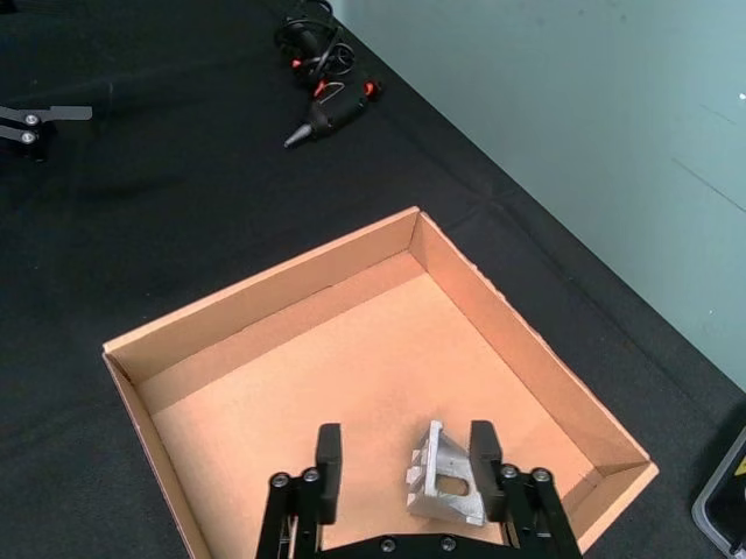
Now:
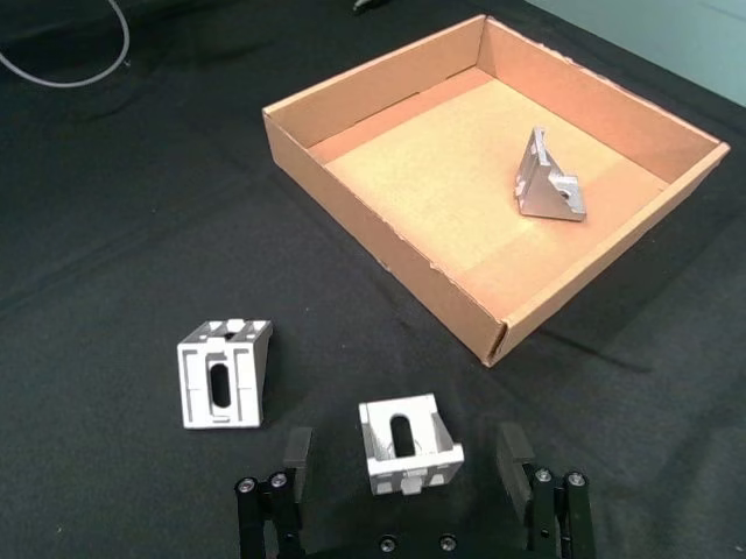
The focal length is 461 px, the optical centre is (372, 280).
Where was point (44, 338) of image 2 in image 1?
out of view
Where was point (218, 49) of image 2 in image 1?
[109, 182]
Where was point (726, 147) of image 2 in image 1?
[656, 469]
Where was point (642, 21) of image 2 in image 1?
[616, 156]
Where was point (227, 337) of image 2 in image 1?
out of view
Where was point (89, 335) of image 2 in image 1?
out of view
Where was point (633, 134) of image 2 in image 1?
[561, 400]
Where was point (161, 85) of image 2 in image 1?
[21, 232]
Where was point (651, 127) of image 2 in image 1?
[579, 405]
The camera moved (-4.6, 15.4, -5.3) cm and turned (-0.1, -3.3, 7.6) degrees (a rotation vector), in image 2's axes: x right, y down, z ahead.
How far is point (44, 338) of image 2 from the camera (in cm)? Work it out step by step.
In image 1: out of view, so can't triangulate
Depth ≈ 23.5 cm
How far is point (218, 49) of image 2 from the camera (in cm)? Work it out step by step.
In image 1: (109, 182)
Lens distortion: small
Without the rotation = (109, 182) rotated by (0.1, 3.3, -7.6) degrees = (133, 217)
Shift in y = 217 − 49 = 168 px
Pixels from centre = 217 − 280 = -63 px
Depth = (focal length × move down − pixels from centre × move ahead) / shift = (461 × 15.4 − (-63) × (-5.3)) / 168 = (7099.4 − 333.9) / 168 = 6765.5 / 168 = 40.3 cm
